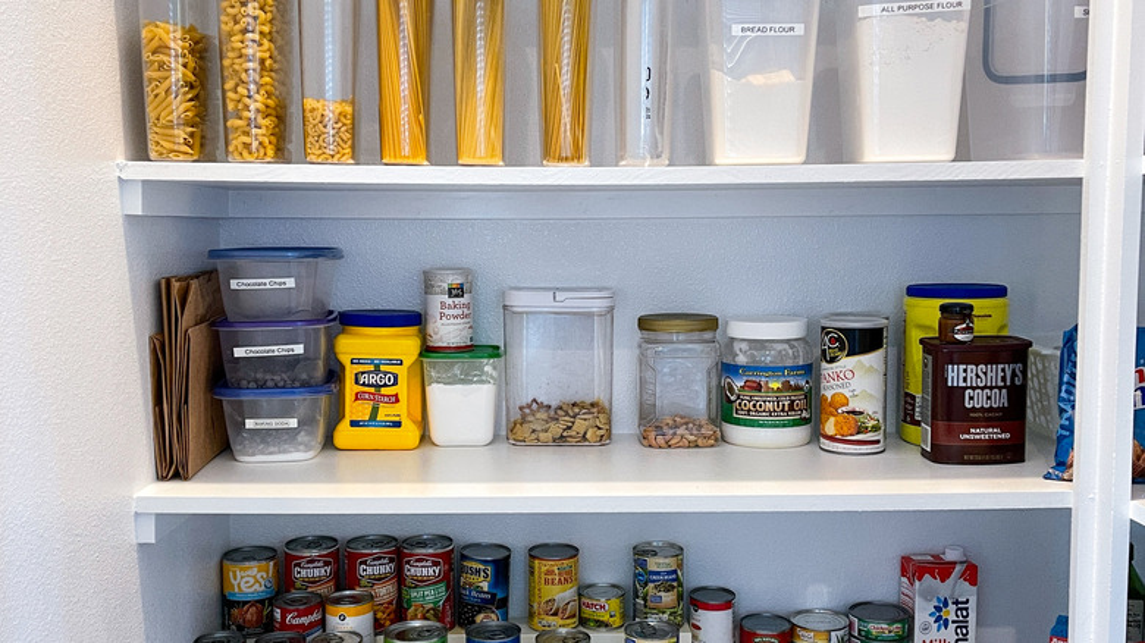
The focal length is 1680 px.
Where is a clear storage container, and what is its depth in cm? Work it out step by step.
Pixel: (558, 366)
Opposite edges: (558, 288), (558, 444)
Span in pixels = 444 - 288 = 156 px
Physical span ~ 16.3 cm
Distance = focal length * physical span / span in pixels = 1680 * 16.3 / 156 = 175.5 cm
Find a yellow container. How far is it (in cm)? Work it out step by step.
Pixel: (928, 328)
Opposite edges: (899, 435), (973, 284)
Span in pixels = sqrt((973 - 899)**2 + (435 - 284)**2) = 168 px
Physical span ~ 17.2 cm
Distance = focal length * physical span / span in pixels = 1680 * 17.2 / 168 = 172.0 cm
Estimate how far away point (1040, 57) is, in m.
1.543
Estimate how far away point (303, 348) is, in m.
1.655
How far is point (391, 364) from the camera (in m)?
1.695
